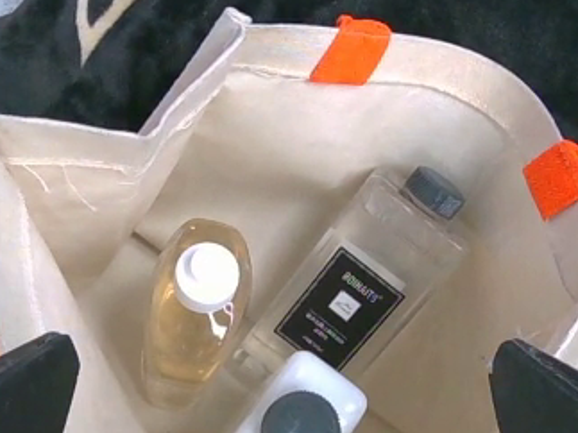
So is the dark cap at (428, 186) left of the fingers, or right of them?

right

Could you tell me how far to the left or right the white cap at (206, 280) is from the fingers? (Unit: meters) Count right as positive.

-0.036

How far is it, along the gripper's heading, from the fingertips to the dark cap at (428, 186)? (Unit: meters)

0.219

Let me know the depth of the white cap at (206, 280). (Unit: meters)

0.323

please estimate depth for the canvas bag at (274, 124)
(Unit: meters)

0.369

How far does the TCP still need to travel forward to reach the level of the black label at (342, 310)? (Unit: meters)

0.174

From the jaws, how far left or right is the black label at (342, 310)? (Unit: meters) Count right as positive.

0.035

